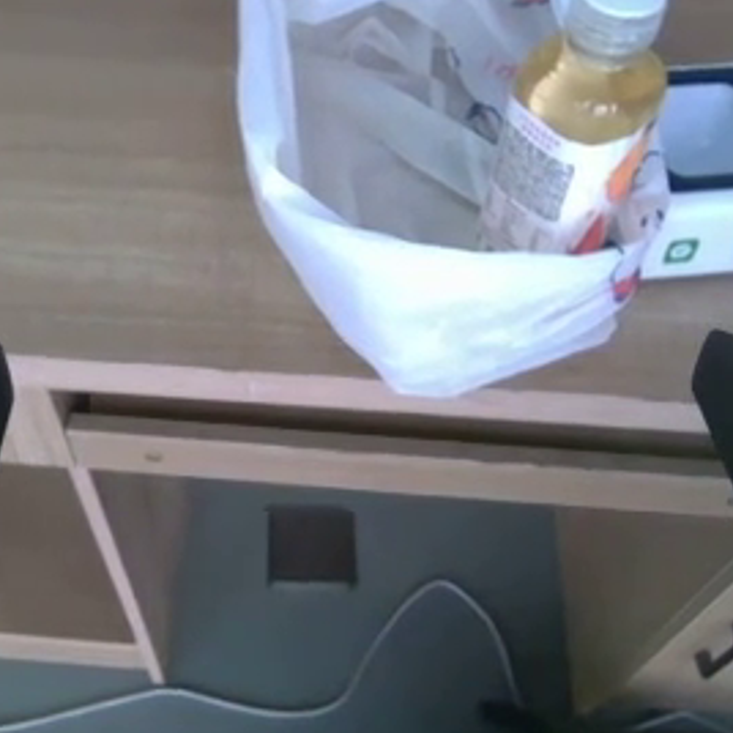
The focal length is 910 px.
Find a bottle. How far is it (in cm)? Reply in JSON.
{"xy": [589, 80], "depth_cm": 37.3}
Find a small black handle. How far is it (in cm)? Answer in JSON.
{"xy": [712, 663], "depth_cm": 75.3}
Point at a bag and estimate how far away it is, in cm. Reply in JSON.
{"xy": [403, 9], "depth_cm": 57.5}
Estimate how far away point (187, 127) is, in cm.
55.2
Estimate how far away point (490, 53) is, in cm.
54.8
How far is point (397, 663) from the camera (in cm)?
101.7
